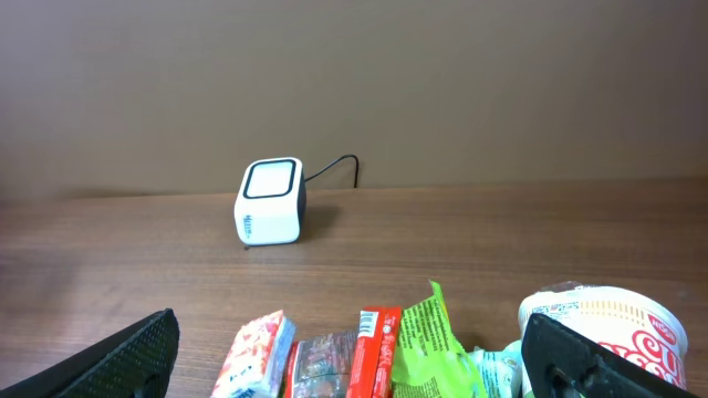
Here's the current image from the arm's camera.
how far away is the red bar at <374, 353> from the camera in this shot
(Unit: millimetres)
Approximately 264 millimetres.
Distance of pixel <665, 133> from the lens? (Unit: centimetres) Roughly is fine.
Approximately 53 centimetres.
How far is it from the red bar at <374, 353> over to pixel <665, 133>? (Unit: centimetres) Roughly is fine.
Approximately 57 centimetres.
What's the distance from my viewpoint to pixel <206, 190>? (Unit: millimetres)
Approximately 719 millimetres.
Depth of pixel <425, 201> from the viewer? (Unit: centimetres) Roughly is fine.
Approximately 57 centimetres.
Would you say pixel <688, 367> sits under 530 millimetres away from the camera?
Yes.
